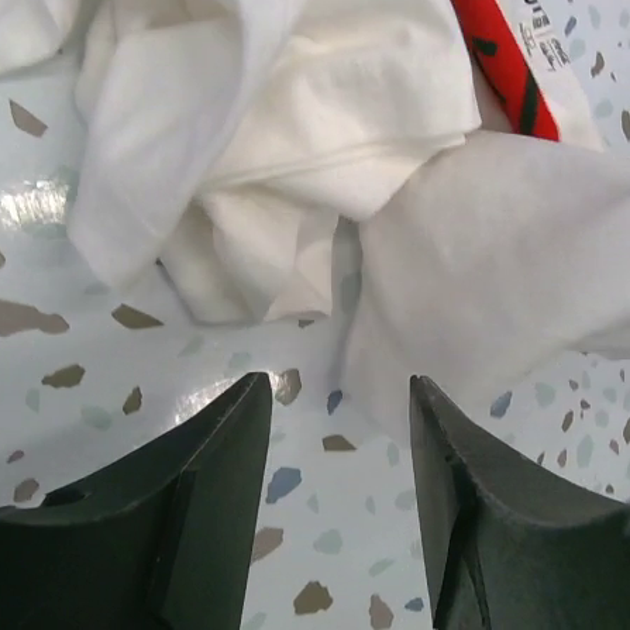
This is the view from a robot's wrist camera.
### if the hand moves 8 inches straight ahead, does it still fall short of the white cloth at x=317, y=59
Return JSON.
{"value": false}

